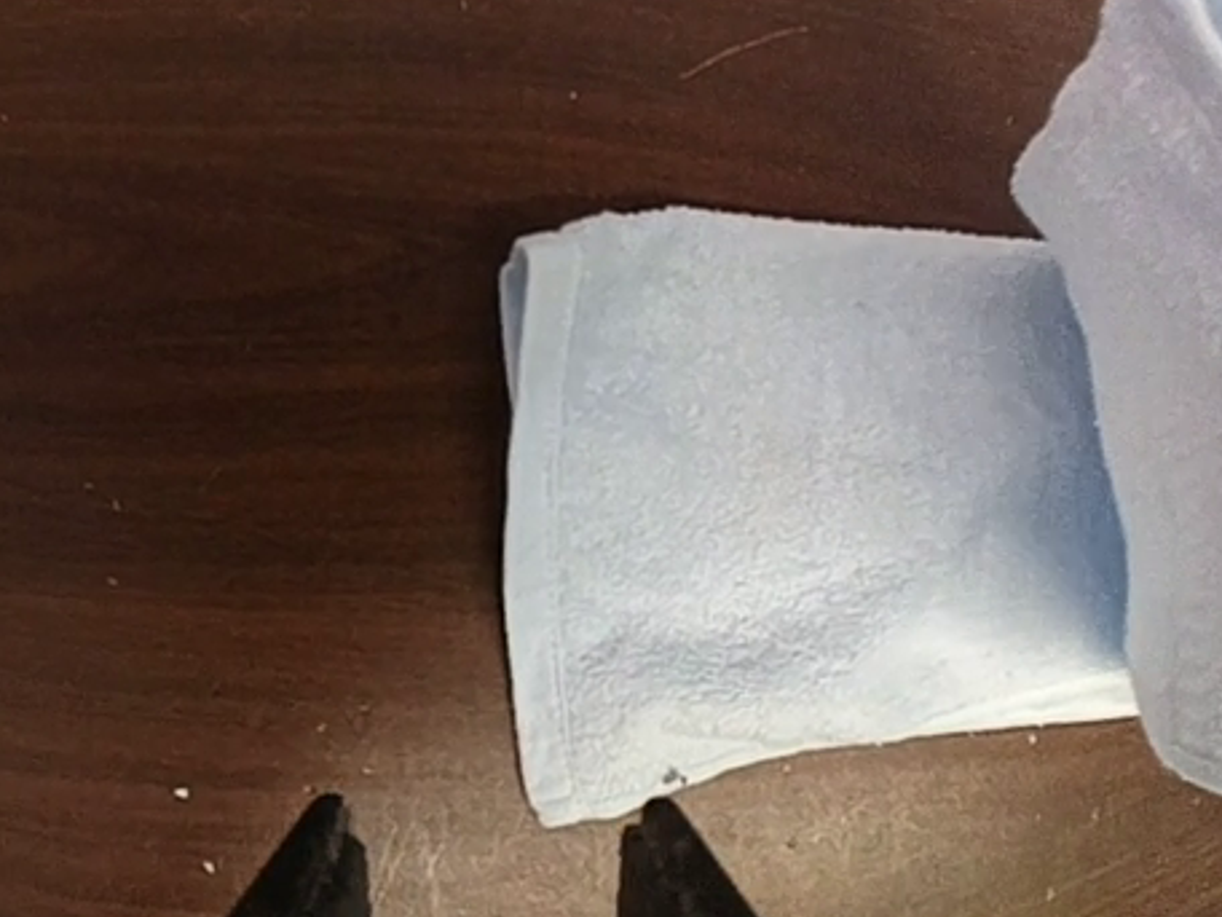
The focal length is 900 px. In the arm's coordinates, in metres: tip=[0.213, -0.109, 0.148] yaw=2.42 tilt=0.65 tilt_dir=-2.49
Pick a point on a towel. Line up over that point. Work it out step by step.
Towel: at (816, 518)
Going straight down, the gripper lands at: (413, 684)
Gap right in the picture ≈ 0.113 m
Gap up in the picture ≈ 0.044 m
Picture right, in the arm's axes = (cos(yaw), sin(yaw)) = (cos(2.42), sin(2.42)) = (-0.751, 0.661)
Picture up, in the arm's axes = (-sin(yaw), cos(yaw)) = (-0.661, -0.751)
Move = gap right × picture right + gap up × picture up = 0.113 × (-0.751, 0.661) + 0.044 × (-0.661, -0.751) = (-0.114, 0.042) m
Goal = tip + move = (0.213, -0.109) + (-0.114, 0.042) = (0.099, -0.067) m
Distance to move = √((-0.114)² + 0.042²) = 0.121 m
Lined up already (within 0.02 m)? 0.121 ≥ 0.02, so no
